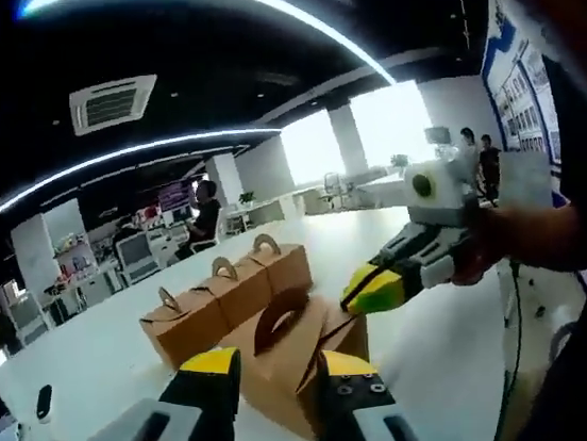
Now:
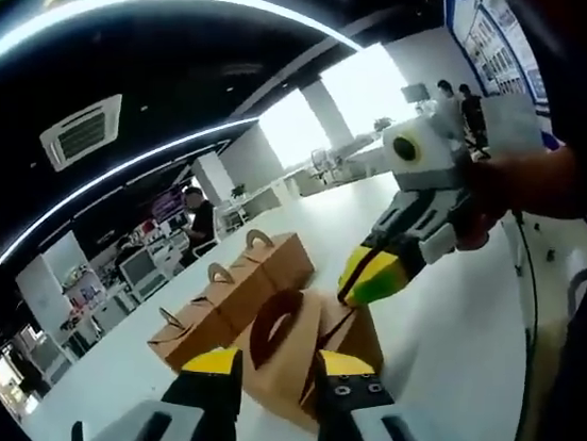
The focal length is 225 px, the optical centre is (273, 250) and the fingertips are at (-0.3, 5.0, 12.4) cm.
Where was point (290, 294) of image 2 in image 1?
[298, 294]
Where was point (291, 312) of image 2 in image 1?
[296, 310]
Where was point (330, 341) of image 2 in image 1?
[327, 343]
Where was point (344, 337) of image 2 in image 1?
[341, 340]
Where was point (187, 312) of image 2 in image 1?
[185, 298]
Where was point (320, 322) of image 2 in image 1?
[324, 322]
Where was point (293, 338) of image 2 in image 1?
[294, 333]
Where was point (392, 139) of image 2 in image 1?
[413, 174]
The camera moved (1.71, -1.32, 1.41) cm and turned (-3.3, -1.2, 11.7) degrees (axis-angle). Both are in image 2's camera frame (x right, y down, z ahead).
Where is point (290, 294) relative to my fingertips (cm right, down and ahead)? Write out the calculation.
Match in image 1: (298, 294)
Lens distortion: small
Corrected for the turn = (298, 294) rotated by (3.3, 1.2, -11.7) degrees = (310, 274)
Parallax in x = 310 - 290 = 20 px
Pixels from centre = 310 - 273 = 37 px
Depth = (focal length · move right - pixels from centre · move ahead) / parallax = (225 · 1.71 - 37 · 1.41) / 20 = (384.75 - 52.17) / 20 = 332.58 / 20 = 16.6 cm
Right of the camera = (x - centre x) · depth / focal length = (290 - 273) · 16.6 / 225 = 1.3 cm
Down from the camera = (y - centre y) · depth / focal length = (294 - 250) · 16.6 / 225 = 3.2 cm
From the fingertips = (right, down, depth) - fingertips = (1.3, 3.2, 16.6) - (-0.3, 5.0, 12.4) = (1.6, -1.8, 4.2) cm
Would the fingertips close on that exact spot? no
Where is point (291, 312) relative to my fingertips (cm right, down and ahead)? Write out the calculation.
Match in image 1: (296, 310)
Lens distortion: small
Corrected for the turn = (296, 310) rotated by (3.3, 1.2, -11.7) degrees = (311, 290)
Parallax in y = 290 - 312 = -22 px
Pixels from centre = 290 - 250 = 40 px
Depth = (focal length · move down - pixels from centre · move ahead) / parallax = (225 · (-1.32) - 40 · 1.41) / (-22) = (-297 - 56.4) / (-22) = -353.4 / (-22) = 16.1 cm
Right of the camera ≈ 1.3 cm
Down from the camera ≈ 4.6 cm
From the fingertips = (right, down, depth) - fingertips = (1.3, 4.6, 16.1) - (-0.3, 5.0, 12.4) = (1.6, -0.4, 3.7) cm
Would the fingertips close on that exact spot? no
